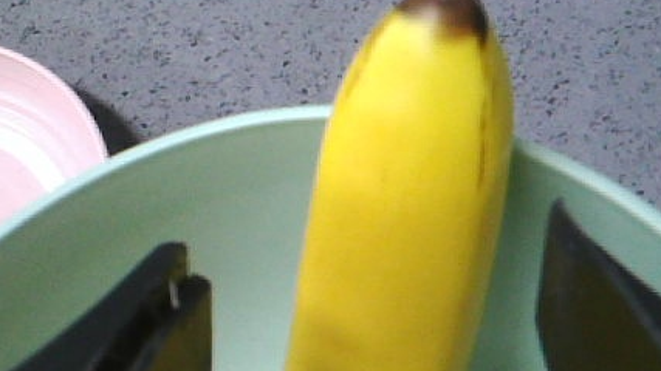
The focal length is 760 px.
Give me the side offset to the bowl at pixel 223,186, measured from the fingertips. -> 3.4 centimetres to the left
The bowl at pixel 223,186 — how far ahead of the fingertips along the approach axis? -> 6.0 centimetres
